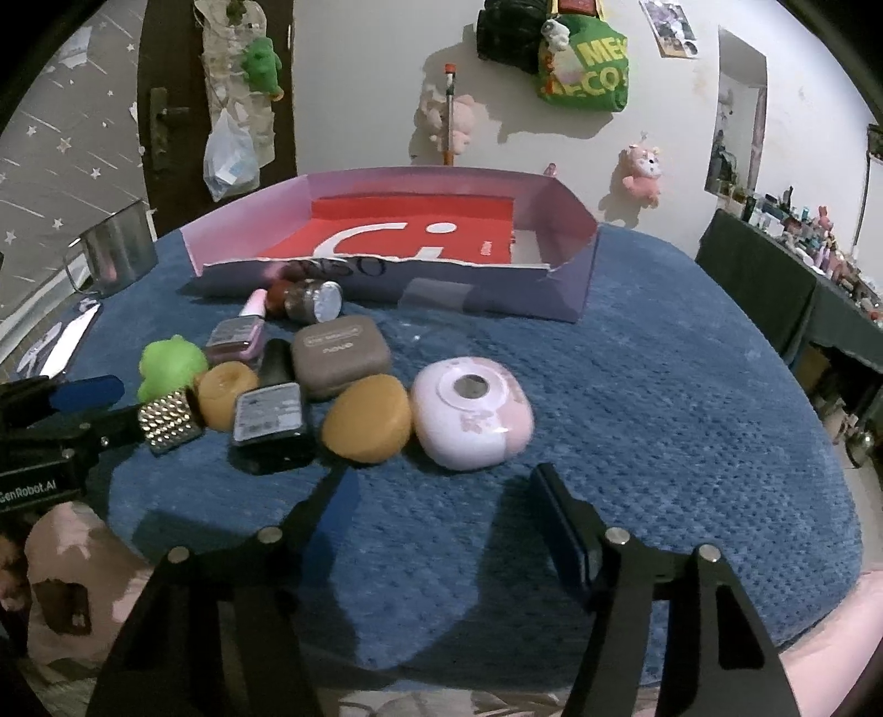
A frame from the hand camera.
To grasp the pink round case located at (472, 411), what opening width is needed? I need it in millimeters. about 45 mm
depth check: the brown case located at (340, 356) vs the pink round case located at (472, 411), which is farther the brown case
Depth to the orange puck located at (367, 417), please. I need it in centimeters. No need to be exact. about 12 cm
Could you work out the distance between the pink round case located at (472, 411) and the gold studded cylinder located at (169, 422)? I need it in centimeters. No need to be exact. about 14 cm
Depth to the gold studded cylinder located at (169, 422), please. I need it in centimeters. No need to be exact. about 12 cm
